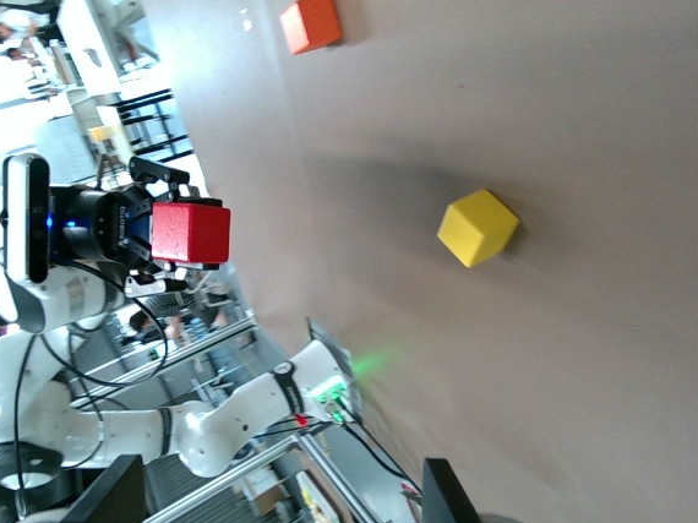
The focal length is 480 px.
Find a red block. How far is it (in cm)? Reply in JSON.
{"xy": [190, 233], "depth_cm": 36.8}
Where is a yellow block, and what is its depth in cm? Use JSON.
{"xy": [476, 229], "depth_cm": 43.8}
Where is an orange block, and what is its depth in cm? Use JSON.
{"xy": [310, 21], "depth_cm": 54.3}
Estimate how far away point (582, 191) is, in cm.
38.2
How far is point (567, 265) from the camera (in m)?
0.426
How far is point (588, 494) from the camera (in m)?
0.529
